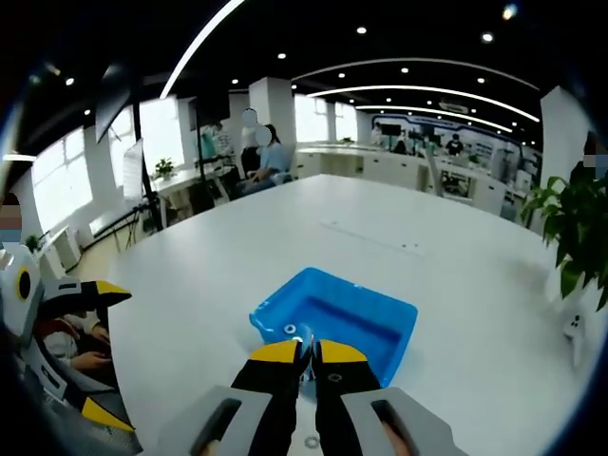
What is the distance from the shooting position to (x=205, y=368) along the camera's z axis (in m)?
0.198

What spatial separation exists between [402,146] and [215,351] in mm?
5732

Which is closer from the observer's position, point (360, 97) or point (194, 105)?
point (194, 105)

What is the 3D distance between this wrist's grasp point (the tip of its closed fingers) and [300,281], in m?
0.158

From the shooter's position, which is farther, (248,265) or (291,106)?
(291,106)

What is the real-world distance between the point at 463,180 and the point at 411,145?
5.470 ft

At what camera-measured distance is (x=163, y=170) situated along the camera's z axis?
2.378 meters

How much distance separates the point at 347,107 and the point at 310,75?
7.477 feet

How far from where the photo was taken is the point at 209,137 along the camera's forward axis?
141.2cm

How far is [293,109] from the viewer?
3596 millimetres

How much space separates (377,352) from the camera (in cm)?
21.3

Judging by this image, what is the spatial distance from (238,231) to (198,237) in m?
0.128

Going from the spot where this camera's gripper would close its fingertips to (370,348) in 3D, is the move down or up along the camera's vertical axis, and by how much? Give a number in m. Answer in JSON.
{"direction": "down", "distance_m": 0.072}

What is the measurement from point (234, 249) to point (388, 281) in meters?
0.342

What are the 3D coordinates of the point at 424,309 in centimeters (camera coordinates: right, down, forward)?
(18.5, 10.5, 26.5)

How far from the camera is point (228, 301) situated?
1.008 ft

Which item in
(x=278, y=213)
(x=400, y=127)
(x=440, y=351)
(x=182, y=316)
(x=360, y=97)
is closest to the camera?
(x=440, y=351)

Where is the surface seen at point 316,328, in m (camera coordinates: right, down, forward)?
(0.014, 0.116, 0.255)

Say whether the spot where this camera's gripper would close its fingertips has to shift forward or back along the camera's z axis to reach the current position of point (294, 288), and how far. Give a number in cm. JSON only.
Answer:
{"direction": "forward", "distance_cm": 14.8}

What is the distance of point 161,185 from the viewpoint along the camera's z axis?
5.976 ft

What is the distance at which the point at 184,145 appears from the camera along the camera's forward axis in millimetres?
3493

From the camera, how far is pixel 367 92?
432.2 cm

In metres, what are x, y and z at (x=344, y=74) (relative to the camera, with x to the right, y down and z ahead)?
(0.810, -3.584, 3.124)

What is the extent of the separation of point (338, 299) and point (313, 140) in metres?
5.673

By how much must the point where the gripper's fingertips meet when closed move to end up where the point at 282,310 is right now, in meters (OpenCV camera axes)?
(-0.036, 0.029, 0.133)

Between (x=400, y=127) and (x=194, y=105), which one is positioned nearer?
(x=194, y=105)

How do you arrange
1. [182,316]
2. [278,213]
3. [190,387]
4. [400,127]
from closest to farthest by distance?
[190,387]
[182,316]
[278,213]
[400,127]
